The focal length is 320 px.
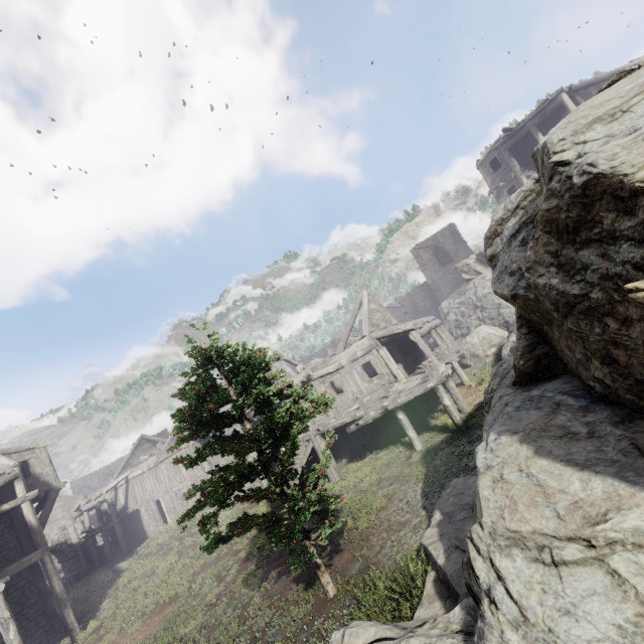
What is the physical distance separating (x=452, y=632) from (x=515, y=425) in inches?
118

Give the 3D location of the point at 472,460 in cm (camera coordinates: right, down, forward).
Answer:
(524, 482, 1122)

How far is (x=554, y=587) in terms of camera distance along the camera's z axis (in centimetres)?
340

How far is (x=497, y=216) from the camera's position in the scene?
6.36m

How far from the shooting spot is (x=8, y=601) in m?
15.6

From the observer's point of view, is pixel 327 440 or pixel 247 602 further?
pixel 247 602

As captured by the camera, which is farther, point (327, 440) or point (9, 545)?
point (9, 545)

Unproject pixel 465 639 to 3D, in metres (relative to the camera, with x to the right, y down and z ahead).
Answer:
(1.87, 4.13, 4.19)

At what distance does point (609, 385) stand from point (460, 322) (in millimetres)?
24014

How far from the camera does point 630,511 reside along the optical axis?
129 inches

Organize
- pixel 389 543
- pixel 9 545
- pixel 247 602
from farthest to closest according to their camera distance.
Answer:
pixel 9 545 > pixel 247 602 > pixel 389 543

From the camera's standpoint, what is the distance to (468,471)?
10680mm

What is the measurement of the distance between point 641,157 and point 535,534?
393 cm

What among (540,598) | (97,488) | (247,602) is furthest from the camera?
(97,488)

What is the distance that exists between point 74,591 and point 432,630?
99.1ft

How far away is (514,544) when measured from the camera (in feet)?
12.5

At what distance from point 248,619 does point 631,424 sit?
36.9 ft

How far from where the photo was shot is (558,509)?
369cm

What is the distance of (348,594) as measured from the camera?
26.9ft

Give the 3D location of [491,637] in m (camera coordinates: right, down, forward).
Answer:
(1.86, 3.46, 3.53)

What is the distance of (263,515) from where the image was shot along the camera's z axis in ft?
27.3

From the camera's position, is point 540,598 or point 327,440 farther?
point 327,440

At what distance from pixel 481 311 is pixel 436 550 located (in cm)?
2135
